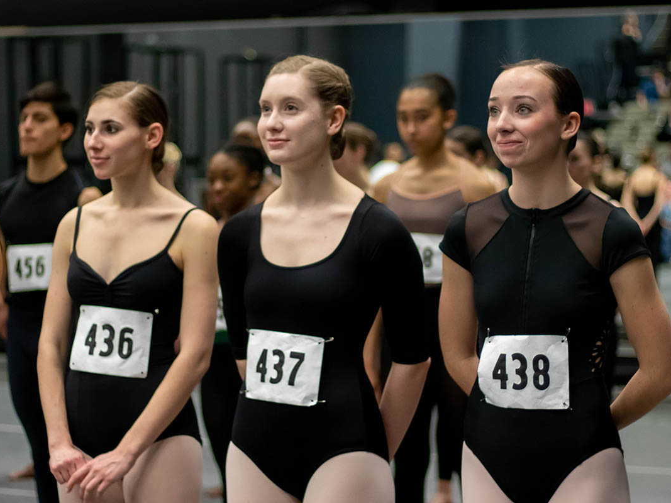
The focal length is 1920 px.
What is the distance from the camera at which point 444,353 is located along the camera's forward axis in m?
3.94

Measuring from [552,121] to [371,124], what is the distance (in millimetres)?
19491

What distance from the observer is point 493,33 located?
2208cm

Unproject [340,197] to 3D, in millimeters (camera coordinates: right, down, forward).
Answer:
(10, -111, 3984)

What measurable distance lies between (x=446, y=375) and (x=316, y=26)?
21.4 feet

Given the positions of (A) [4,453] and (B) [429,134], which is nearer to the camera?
(B) [429,134]

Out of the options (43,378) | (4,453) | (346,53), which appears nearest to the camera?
(43,378)

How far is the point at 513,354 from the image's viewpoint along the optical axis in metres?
3.57

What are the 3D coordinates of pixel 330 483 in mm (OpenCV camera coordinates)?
(-10, 442, 3666)

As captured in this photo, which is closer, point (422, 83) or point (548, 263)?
point (548, 263)

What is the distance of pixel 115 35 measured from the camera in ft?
46.3

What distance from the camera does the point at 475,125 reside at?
21.1m

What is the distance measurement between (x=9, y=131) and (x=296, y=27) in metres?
2.60

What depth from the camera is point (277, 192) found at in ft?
13.4

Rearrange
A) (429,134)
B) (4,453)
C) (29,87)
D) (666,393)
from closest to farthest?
(666,393) → (429,134) → (4,453) → (29,87)

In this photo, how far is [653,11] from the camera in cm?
907

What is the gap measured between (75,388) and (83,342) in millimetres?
107

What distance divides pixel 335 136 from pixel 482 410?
74 centimetres

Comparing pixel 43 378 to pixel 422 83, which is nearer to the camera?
pixel 43 378

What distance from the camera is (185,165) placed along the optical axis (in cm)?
1453

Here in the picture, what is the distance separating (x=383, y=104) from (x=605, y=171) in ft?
8.79

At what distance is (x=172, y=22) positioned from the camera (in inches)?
418

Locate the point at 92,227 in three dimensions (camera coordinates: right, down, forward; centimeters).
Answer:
(-58, -6, 457)
